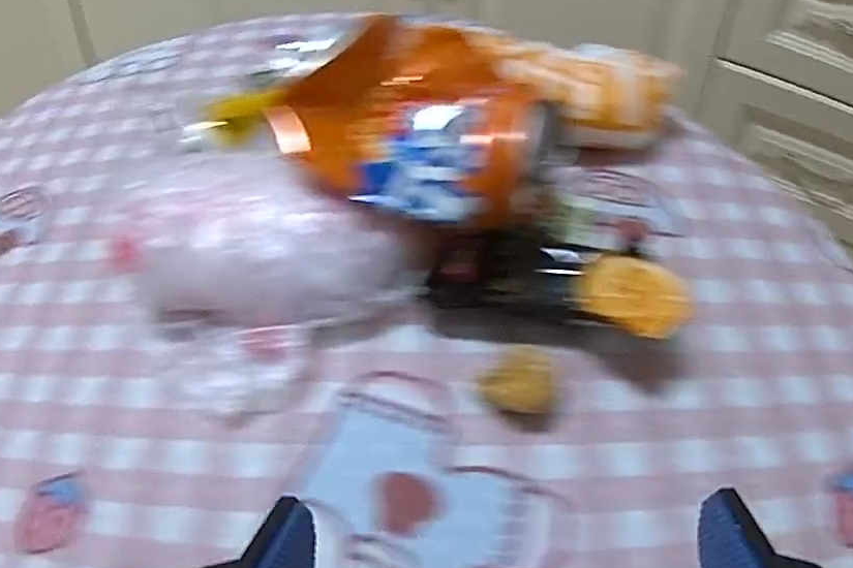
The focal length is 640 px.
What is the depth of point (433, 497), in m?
0.189
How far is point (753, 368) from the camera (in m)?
0.227
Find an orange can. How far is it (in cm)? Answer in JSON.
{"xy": [436, 155], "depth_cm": 20.8}
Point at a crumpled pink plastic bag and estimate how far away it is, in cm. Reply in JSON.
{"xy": [260, 258], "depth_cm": 19.5}
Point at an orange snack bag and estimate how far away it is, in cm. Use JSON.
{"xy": [602, 88], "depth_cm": 26.9}
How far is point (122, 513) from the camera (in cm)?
17.3
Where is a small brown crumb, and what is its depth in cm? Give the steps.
Location: (517, 381)
Endpoints: (477, 380), (558, 384)
Span in the image = √((558 - 477)² + (384 - 380)²) = 81 px
Physical span ≈ 2.6 cm
Distance = focal length · physical span / span in the image = 640 · 2.6 / 81 = 20.5 cm
